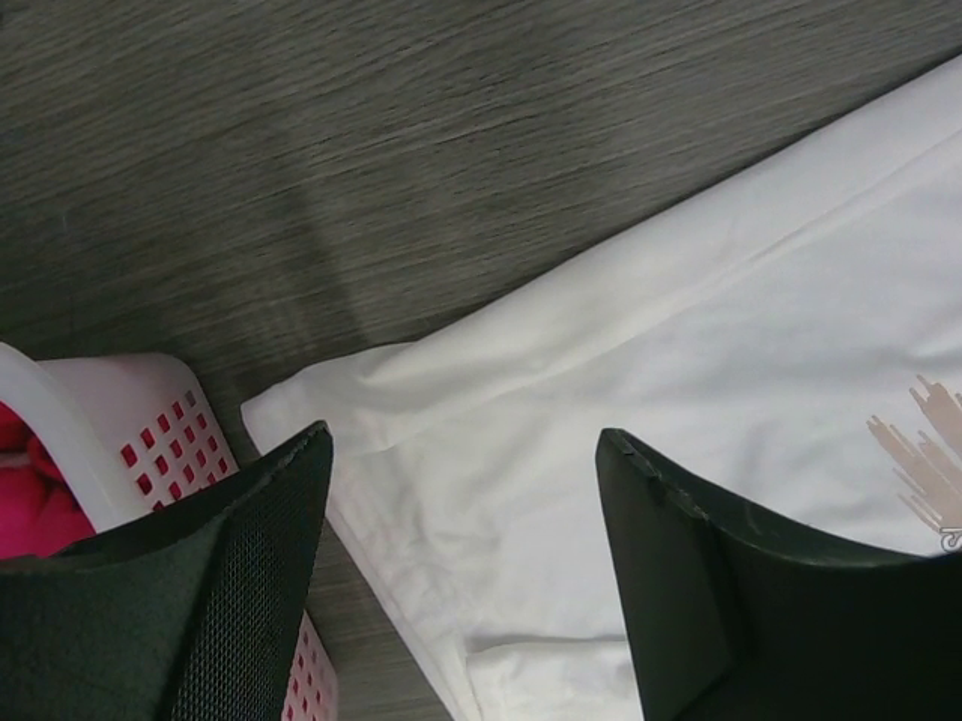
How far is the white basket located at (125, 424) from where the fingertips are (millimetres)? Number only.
115
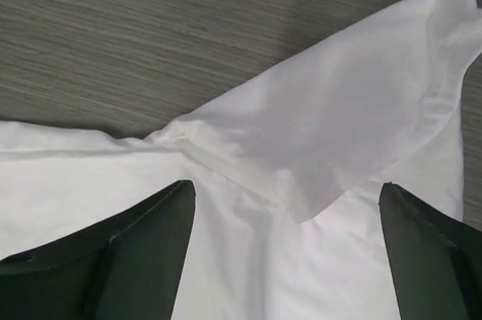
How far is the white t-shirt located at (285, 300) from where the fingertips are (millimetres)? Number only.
130
